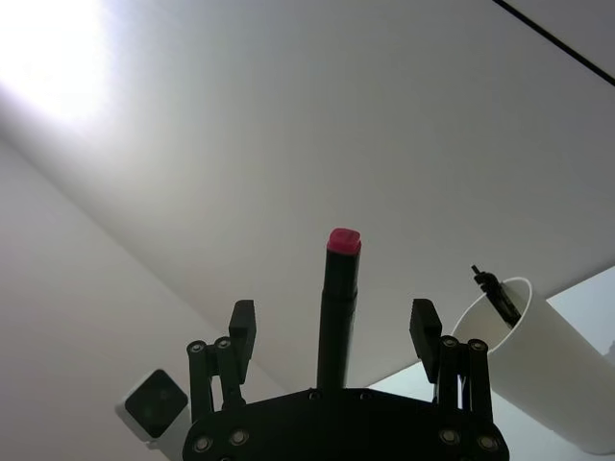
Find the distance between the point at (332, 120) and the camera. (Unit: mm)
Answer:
About 484 mm
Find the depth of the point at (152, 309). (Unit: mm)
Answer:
About 990 mm
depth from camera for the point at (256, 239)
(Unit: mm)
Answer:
About 715 mm
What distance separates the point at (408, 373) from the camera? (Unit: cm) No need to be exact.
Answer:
About 66 cm
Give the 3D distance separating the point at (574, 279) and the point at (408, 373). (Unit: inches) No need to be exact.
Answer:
About 13 in
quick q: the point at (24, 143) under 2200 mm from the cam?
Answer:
Yes
